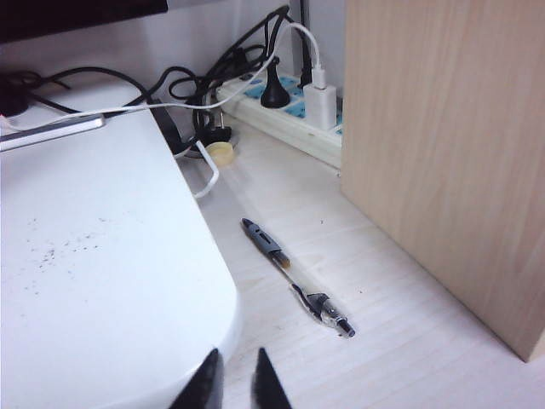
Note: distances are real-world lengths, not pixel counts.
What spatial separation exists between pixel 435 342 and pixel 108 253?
21.4cm

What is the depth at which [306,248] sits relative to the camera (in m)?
0.32

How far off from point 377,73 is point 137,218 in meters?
0.20

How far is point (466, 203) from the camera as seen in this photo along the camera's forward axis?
0.759 feet

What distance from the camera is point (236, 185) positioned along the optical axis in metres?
0.41

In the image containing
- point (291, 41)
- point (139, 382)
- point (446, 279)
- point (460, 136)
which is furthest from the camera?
point (291, 41)

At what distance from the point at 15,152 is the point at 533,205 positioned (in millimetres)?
427

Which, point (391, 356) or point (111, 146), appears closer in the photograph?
point (391, 356)

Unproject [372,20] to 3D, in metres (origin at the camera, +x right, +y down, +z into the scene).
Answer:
(0.064, -0.123, 0.260)

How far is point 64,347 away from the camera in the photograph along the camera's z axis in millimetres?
195

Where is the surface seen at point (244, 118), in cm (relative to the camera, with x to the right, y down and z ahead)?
(-4.3, -11.1, 50.6)

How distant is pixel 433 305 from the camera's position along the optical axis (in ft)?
0.87

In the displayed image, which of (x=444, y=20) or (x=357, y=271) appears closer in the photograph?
(x=444, y=20)

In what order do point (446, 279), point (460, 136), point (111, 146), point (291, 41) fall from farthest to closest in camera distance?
point (291, 41) → point (111, 146) → point (446, 279) → point (460, 136)

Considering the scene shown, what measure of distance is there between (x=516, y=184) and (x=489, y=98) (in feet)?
0.15

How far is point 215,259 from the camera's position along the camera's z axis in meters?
0.24

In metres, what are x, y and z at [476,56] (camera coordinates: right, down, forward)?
(0.100, -0.073, 0.195)

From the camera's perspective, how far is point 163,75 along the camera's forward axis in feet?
1.66

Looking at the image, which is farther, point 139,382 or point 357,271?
point 357,271

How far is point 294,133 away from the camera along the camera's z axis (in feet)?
1.44

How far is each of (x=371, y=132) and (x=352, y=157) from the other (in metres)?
0.04

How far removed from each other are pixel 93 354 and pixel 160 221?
0.10 m

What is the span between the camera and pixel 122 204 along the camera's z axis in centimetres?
29.0
